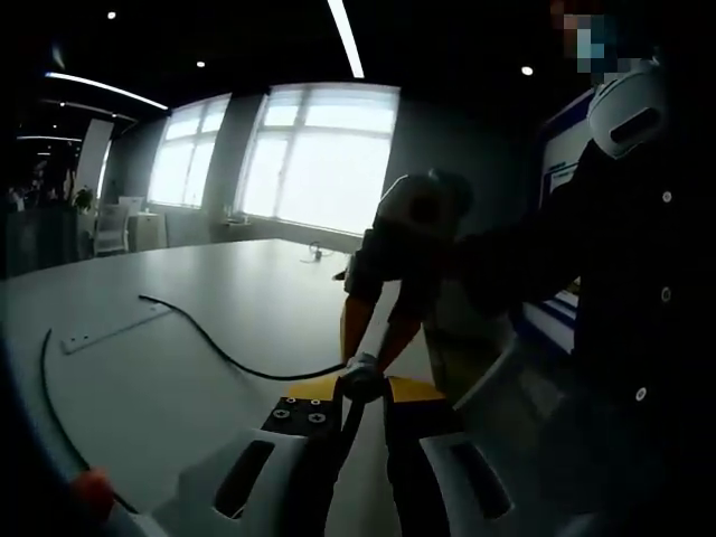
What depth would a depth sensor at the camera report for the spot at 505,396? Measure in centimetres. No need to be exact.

24 cm

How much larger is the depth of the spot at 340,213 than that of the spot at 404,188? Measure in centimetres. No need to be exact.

235 cm

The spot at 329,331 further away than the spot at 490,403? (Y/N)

Y

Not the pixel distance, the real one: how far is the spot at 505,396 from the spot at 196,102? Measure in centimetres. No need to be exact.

519 cm

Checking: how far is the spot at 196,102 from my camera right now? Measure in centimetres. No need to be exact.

268 cm

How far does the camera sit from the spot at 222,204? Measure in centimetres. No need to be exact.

275 cm

